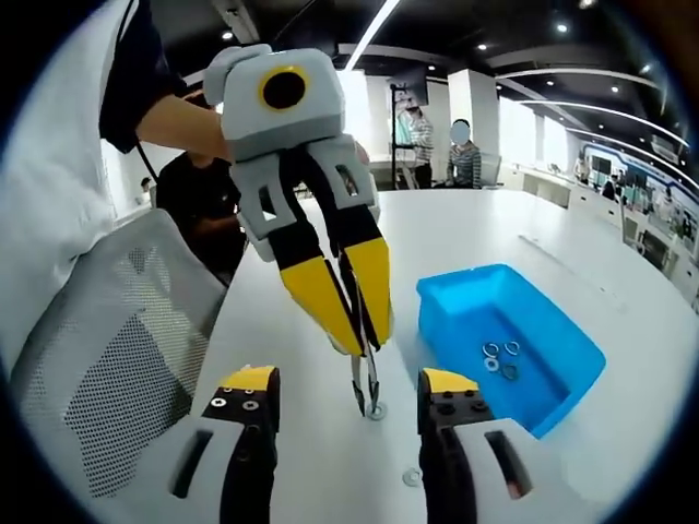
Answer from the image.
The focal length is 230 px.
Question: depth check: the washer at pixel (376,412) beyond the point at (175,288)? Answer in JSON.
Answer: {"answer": false}

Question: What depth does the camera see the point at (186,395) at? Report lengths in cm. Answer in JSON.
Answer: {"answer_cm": 16.2}

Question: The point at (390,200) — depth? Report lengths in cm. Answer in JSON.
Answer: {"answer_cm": 66.6}

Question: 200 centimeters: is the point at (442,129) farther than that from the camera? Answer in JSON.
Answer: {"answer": true}

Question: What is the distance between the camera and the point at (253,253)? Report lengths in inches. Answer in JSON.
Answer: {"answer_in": 15.8}

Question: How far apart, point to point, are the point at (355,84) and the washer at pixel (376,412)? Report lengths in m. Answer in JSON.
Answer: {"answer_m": 4.624}

